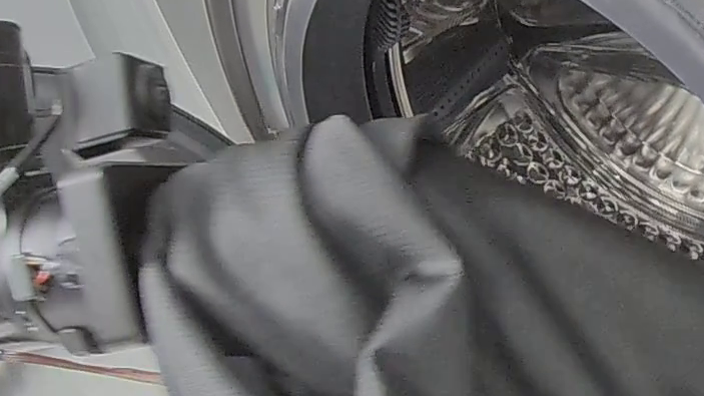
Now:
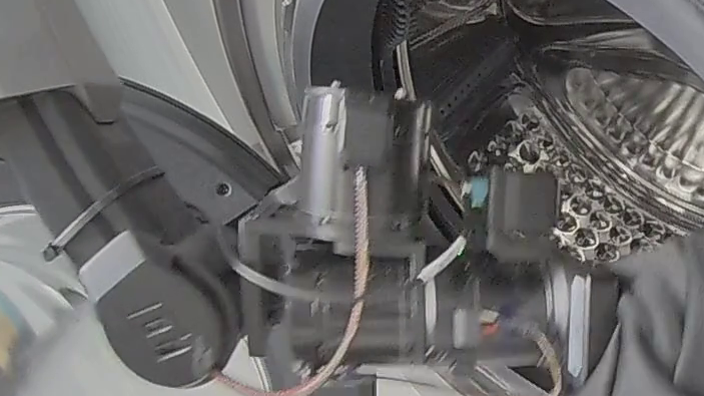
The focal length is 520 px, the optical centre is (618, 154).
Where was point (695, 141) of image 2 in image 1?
[688, 143]
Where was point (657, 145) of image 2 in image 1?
[650, 147]
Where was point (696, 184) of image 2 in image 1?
[689, 186]
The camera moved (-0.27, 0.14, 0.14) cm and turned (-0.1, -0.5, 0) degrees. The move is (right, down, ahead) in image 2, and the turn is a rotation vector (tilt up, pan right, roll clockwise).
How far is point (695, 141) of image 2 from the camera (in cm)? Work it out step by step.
Match in image 1: (688, 143)
Lens distortion: small
Corrected for the turn = (688, 143) rotated by (0.1, 0.5, 0) degrees = (693, 142)
Parallax in x = 693 - 695 = -2 px, too small to triangulate
Depth by eye: about 54.3 cm
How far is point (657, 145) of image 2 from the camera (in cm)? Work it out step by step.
Match in image 1: (650, 147)
Lens distortion: small
Corrected for the turn = (650, 147) rotated by (0.1, 0.5, 0) degrees = (655, 146)
Parallax in x = 655 - 657 = -2 px, too small to triangulate
Depth by eye: about 56.5 cm
